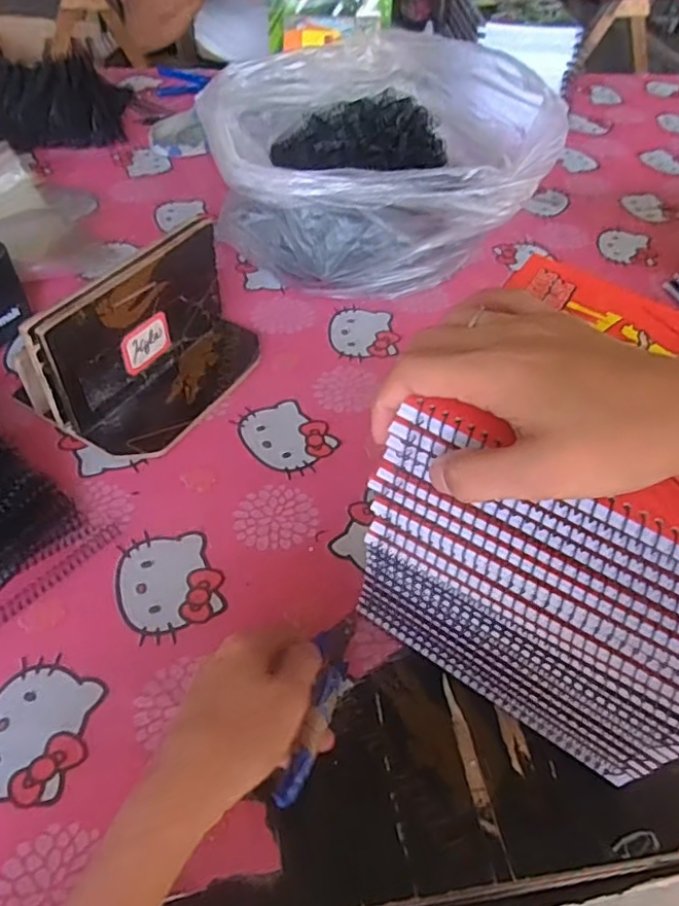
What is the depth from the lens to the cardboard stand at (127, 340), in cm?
54.6
